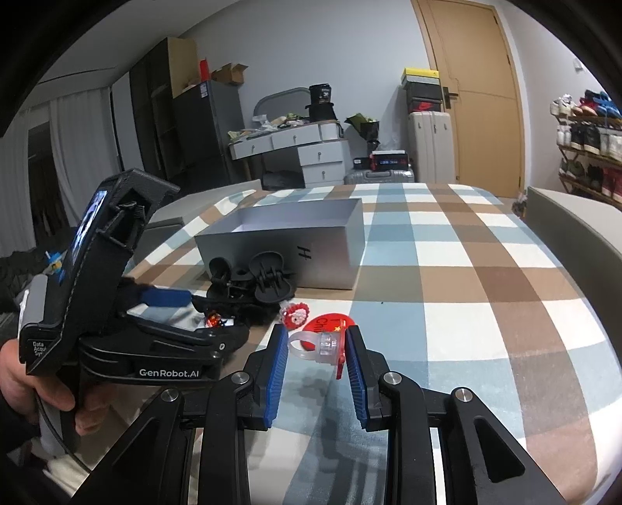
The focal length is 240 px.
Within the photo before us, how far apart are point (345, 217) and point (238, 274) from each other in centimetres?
14.2

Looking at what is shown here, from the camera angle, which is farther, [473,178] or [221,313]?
[473,178]

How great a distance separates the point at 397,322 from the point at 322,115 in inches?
71.52

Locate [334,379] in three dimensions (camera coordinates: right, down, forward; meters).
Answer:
(0.011, 0.071, 0.145)

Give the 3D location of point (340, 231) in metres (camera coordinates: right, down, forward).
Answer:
(0.020, -0.032, 0.197)

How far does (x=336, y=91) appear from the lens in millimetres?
1697

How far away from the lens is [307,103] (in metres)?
1.760

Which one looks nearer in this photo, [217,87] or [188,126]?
[217,87]

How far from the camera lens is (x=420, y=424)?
2.09 inches

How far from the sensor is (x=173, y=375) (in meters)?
0.105

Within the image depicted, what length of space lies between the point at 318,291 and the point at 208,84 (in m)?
2.247

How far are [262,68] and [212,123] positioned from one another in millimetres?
804

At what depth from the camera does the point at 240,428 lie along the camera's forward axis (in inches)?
2.31

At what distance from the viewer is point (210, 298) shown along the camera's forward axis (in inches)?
8.14

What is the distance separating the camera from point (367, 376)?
79 mm

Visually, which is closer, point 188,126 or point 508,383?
point 508,383

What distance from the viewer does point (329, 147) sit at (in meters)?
1.616

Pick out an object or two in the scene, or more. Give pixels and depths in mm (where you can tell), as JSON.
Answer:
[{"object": "clear plastic ring", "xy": [323, 346]}, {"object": "small red-and-white ornament", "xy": [296, 313], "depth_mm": 185}]
